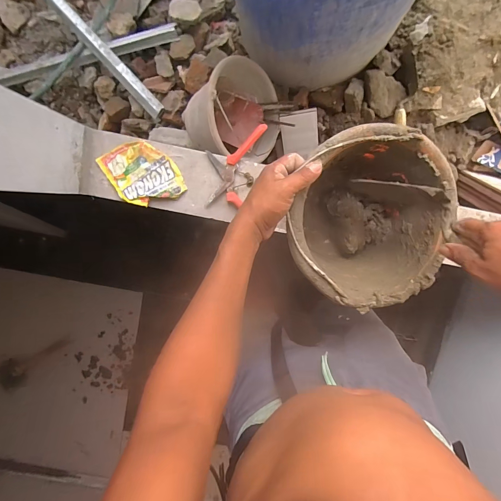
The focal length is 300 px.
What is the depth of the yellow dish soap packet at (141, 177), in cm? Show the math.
Edges: (132, 141), (171, 199)
Physical size ≈ 12.9 cm
Size in pixels = √((171 - 132)² + (199 - 141)²) = 70 px
Depth = focal length · physical size / size in pixels = 300 · 12.9 / 70 = 55.3 cm
